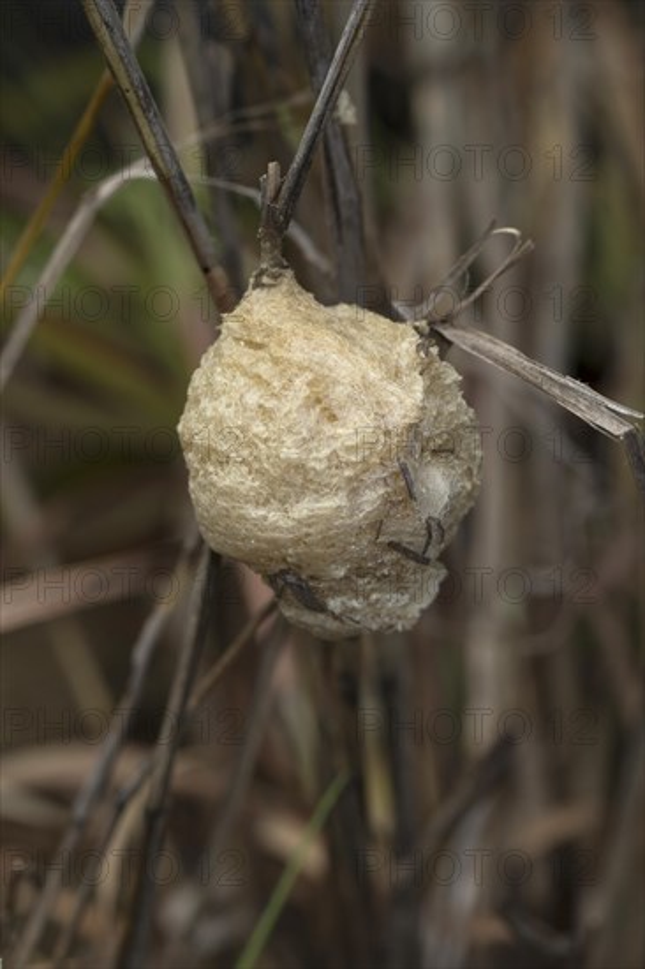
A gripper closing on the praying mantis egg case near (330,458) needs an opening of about 24 mm.
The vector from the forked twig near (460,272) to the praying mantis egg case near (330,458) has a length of 28 mm.
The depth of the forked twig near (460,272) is 181 mm.
